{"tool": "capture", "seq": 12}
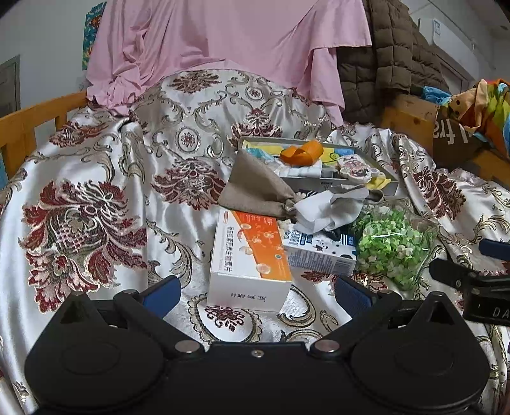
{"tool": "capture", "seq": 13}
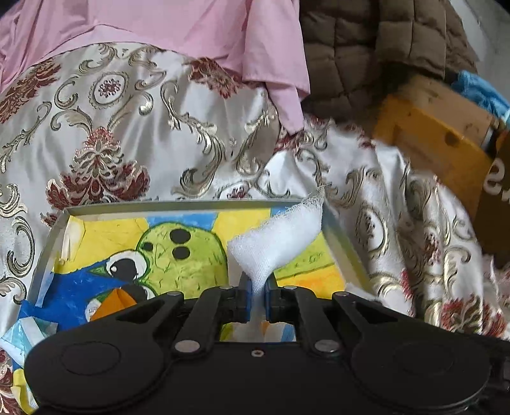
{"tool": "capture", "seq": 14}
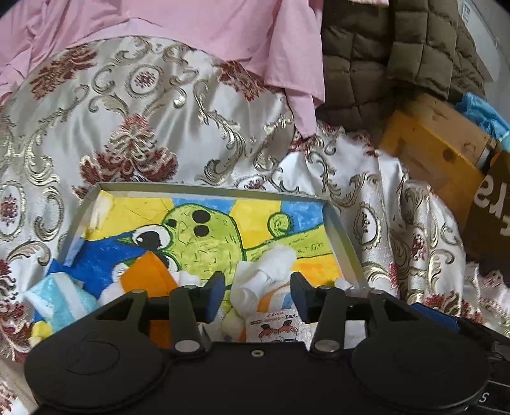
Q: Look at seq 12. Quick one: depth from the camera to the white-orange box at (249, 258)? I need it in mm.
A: 234
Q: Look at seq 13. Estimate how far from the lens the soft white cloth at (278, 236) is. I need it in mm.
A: 144
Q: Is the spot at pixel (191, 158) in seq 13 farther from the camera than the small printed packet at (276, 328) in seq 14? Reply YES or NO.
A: YES
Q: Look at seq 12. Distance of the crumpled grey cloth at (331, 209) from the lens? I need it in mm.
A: 324
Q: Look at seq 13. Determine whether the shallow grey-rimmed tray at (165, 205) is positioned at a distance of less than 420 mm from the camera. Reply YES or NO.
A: YES
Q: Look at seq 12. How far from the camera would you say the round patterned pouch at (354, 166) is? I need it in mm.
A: 452
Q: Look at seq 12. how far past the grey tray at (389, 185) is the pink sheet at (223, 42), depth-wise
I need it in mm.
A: 377
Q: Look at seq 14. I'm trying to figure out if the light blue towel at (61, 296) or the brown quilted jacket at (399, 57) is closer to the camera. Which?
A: light blue towel
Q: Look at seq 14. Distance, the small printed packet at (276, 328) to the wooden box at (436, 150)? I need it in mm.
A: 440
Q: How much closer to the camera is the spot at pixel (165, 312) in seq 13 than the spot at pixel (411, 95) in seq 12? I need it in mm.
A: 586
